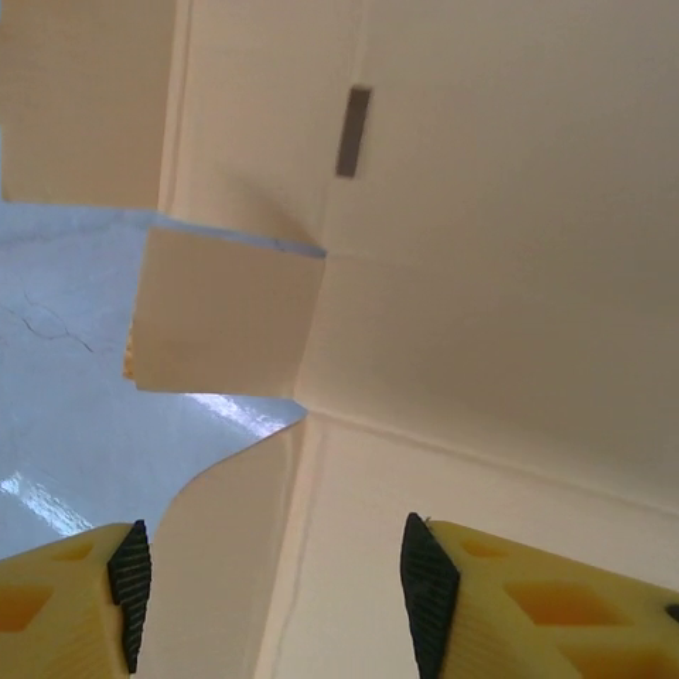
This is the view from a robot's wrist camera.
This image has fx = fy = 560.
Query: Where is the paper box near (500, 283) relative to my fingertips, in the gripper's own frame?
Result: 5.3 centimetres to the right; 2.7 centimetres up; 5.5 centimetres forward.
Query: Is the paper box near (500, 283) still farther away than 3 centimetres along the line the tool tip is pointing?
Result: Yes.
